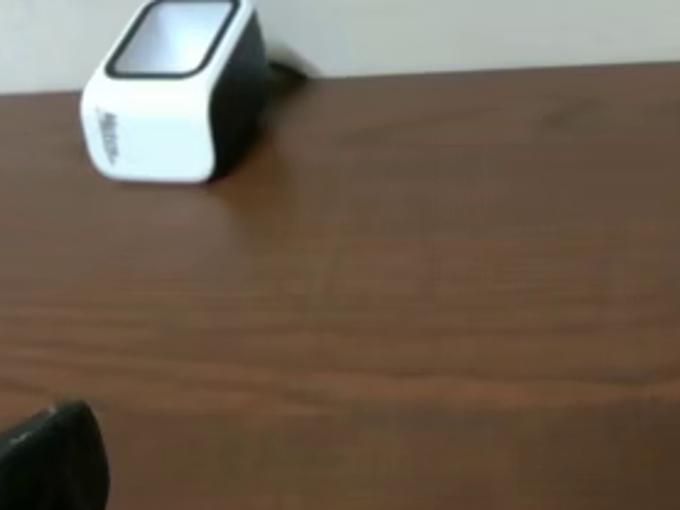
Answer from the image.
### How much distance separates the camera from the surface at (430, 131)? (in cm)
roughly 51.9 centimetres

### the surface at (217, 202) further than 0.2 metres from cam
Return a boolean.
true

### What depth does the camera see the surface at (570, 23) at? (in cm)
roughly 55.4 centimetres

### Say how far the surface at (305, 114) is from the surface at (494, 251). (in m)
roughly 0.222 metres

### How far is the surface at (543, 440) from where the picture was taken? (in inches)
roughly 11.8 inches

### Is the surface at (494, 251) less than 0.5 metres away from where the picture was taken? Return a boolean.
true

